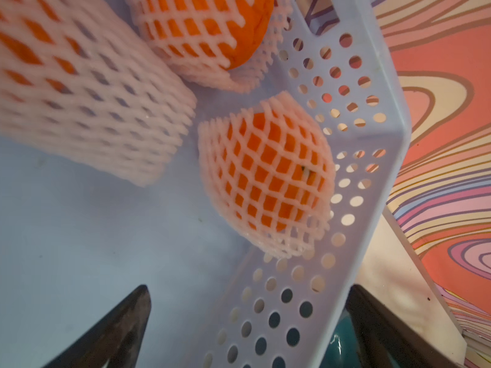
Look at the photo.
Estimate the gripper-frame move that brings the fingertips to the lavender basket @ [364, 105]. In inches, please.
right by 3.5, then up by 2.6, then forward by 4.0
